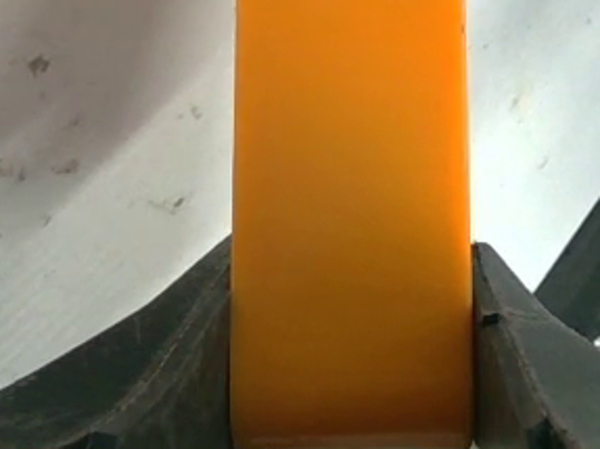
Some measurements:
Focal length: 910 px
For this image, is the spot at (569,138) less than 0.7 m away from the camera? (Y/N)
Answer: Y.
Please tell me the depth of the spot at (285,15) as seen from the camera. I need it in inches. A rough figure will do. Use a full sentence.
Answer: Looking through the camera, the spot at (285,15) is about 5 in away.
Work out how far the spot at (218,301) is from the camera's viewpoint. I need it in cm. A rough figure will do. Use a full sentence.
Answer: The distance from the camera to the spot at (218,301) is 11 cm.
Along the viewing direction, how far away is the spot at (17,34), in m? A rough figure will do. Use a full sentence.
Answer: Relative to the camera, the spot at (17,34) sits at a depth of 0.17 m.
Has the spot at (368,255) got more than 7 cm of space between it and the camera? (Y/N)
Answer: Y.
